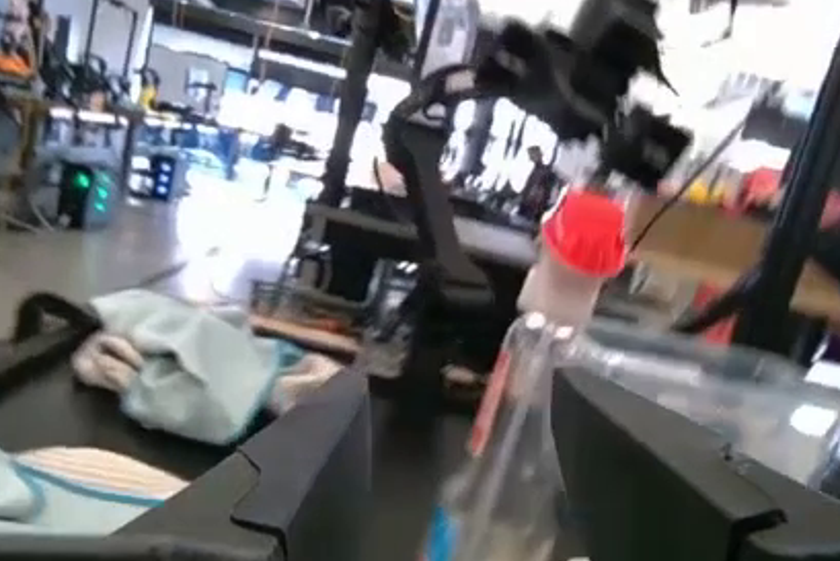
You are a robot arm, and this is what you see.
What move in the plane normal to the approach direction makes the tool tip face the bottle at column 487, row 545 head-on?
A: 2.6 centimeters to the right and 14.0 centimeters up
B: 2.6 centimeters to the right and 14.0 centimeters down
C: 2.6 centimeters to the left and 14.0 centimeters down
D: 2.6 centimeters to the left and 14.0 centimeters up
B
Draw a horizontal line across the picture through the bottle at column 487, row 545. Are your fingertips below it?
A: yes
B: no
B
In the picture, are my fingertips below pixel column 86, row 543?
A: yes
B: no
B
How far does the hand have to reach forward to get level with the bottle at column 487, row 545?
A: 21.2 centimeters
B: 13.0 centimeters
B
